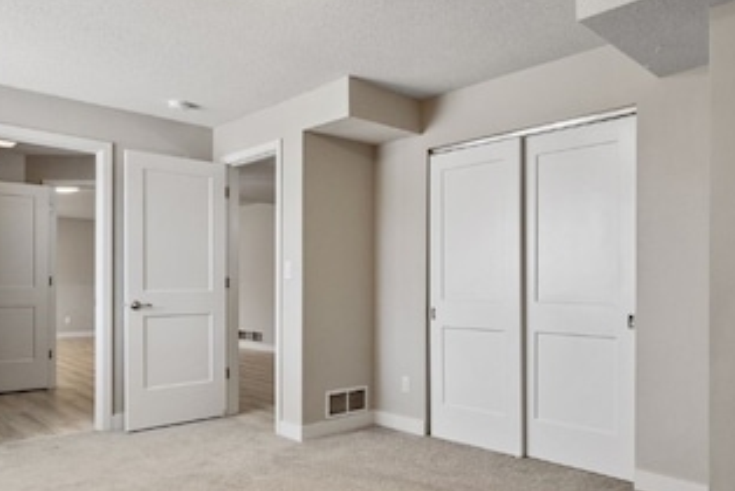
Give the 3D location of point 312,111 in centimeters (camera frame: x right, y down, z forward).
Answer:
(-37, -95, 456)

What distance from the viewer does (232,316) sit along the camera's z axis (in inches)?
217

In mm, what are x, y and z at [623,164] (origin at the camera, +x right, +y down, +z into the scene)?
(1484, -455, 3498)

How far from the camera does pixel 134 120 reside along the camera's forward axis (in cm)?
518

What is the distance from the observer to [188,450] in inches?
167

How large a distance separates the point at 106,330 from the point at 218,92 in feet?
6.55

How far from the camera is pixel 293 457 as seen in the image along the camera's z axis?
4.03m

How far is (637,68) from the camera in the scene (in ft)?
11.2

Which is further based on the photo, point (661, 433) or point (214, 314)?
point (214, 314)

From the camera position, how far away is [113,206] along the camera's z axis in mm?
4984

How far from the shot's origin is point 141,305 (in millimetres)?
4880

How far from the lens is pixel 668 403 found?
318 cm

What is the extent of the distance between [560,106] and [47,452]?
4.02 m

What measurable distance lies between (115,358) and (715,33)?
452 cm

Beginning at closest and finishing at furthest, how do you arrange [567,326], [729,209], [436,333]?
[729,209], [567,326], [436,333]

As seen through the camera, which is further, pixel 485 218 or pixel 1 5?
pixel 485 218

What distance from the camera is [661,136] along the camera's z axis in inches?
130

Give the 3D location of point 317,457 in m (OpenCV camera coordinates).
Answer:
(-0.31, 1.39, 4.02)

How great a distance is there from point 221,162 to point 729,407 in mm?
4341

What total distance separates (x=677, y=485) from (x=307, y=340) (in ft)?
8.52

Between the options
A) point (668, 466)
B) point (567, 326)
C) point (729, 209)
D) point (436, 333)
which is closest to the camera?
point (729, 209)

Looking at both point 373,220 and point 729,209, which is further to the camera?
point 373,220

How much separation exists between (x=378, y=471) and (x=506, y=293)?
141 cm
